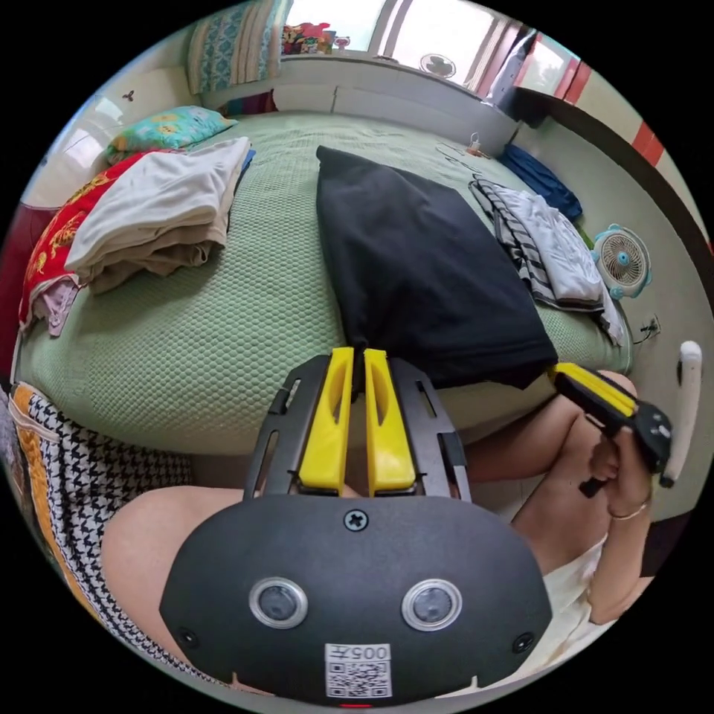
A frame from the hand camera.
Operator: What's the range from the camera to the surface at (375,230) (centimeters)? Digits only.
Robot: 25.7
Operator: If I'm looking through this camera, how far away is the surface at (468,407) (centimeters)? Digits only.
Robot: 24.9
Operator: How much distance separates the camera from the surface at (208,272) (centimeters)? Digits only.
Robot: 20.9
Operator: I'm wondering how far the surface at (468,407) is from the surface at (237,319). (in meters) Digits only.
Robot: 0.300
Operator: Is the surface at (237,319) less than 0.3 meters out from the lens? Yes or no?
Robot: Yes.
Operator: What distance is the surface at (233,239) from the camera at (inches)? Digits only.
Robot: 8.9
